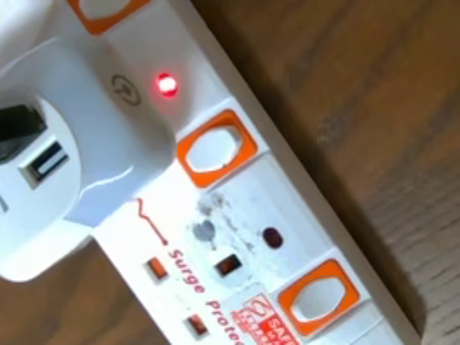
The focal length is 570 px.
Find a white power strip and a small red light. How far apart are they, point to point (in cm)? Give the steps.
White power strip: pixel (161, 169), depth ≈ 15.1 cm
Small red light: pixel (168, 84), depth ≈ 16.4 cm
Difference in the image plane ≈ 2.5 cm
Depth difference = 16.4 − 15.1 = 1.3 cm
Total distance = √(difference in the image plane² + depth difference²) = √(2.5² + 1.3²) = 2.8 cm
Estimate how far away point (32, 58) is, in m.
0.14
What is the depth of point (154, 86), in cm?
16.4
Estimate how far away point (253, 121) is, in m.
0.17
